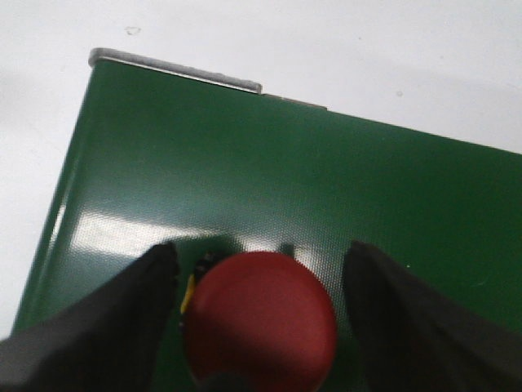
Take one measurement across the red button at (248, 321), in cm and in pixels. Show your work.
Physical size ≈ 3.8 cm
Opposite edges: (184, 321), (334, 321)
Size in the image = 334 − 184 = 150 px
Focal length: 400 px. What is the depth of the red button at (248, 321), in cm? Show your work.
Distance = focal length × physical size ÷ size in the image = 400 × 3.8 ÷ 150 = 10.1 cm
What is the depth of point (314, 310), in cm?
9.9
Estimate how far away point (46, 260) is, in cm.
16.4
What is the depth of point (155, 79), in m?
0.183
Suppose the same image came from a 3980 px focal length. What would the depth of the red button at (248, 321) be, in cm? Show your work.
Distance = focal length × physical size ÷ size in the image = 3980 × 3.8 ÷ 150 = 100.8 cm
